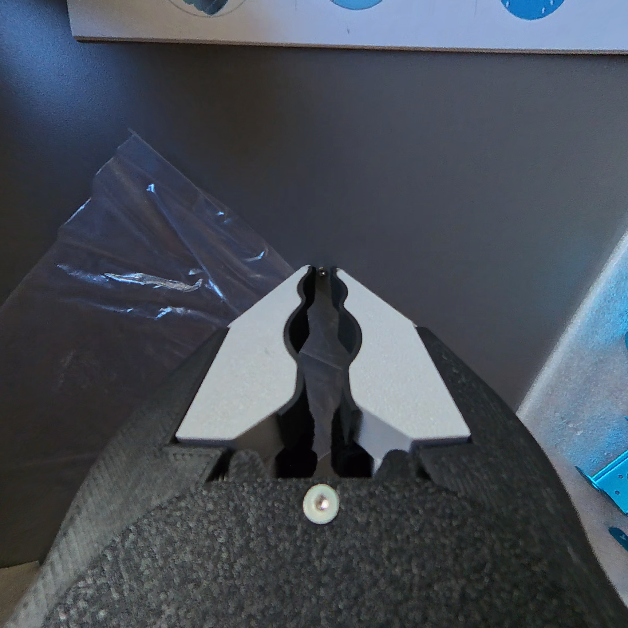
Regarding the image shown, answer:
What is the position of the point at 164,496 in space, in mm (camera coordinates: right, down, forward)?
(-27, 33, 57)

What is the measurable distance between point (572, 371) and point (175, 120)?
247mm

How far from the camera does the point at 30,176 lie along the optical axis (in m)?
0.140

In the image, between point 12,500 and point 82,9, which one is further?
point 12,500

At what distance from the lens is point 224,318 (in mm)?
158

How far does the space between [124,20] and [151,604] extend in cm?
19.3

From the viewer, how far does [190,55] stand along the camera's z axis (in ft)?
0.419

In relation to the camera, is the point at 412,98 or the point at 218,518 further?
the point at 412,98

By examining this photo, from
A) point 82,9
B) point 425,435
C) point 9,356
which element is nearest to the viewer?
point 425,435

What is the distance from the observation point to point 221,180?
0.463ft

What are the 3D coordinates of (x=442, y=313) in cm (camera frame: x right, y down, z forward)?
(7.1, -0.1, 15.8)

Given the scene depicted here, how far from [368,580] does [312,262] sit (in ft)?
0.415

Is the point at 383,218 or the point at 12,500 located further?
the point at 12,500

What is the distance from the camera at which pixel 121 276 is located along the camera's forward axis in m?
0.152

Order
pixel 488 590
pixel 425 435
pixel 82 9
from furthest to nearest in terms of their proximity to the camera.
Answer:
pixel 82 9 → pixel 425 435 → pixel 488 590

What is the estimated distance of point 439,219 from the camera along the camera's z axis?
0.479ft

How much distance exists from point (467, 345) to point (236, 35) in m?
0.189

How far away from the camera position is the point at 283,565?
0.147ft

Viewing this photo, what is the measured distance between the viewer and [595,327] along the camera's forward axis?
157 millimetres

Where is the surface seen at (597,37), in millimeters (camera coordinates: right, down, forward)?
(132, -128, 124)

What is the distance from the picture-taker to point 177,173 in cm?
14.0

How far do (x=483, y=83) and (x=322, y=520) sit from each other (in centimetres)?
18.2

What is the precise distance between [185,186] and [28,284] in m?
0.093
